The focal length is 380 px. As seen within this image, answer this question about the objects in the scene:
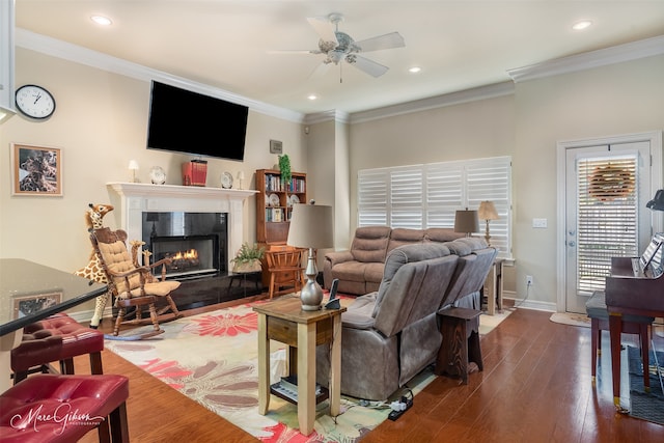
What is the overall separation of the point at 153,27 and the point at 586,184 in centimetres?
493

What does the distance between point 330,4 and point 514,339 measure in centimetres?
351

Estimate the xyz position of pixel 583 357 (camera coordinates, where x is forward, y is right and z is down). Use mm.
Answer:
(3213, 2121, 1146)

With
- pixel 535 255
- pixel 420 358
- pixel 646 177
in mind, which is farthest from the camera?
pixel 535 255

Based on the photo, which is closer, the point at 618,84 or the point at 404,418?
the point at 404,418

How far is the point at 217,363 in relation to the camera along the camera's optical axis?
3104 mm

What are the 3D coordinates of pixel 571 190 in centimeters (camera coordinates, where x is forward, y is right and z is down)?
(452, 283, -37)

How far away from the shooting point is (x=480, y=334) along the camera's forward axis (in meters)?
3.86

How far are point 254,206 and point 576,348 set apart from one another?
15.2 ft

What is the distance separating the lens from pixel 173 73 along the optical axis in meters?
4.85

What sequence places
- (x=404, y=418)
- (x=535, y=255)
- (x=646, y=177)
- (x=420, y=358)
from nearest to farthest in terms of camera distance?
1. (x=404, y=418)
2. (x=420, y=358)
3. (x=646, y=177)
4. (x=535, y=255)

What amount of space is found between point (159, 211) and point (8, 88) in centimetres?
340

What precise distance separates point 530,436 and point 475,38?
3.60 metres

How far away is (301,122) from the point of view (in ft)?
22.9

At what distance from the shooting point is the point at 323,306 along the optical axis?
7.39 feet

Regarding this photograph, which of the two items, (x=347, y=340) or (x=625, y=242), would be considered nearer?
(x=347, y=340)

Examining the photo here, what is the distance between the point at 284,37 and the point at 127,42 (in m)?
1.64

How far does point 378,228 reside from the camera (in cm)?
604

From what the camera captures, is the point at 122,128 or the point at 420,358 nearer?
the point at 420,358

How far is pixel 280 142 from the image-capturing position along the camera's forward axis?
6.60 metres

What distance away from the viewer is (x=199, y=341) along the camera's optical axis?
11.9ft

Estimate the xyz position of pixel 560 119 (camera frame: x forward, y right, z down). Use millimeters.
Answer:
(4582, 2750, -1222)

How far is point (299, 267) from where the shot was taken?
232 inches
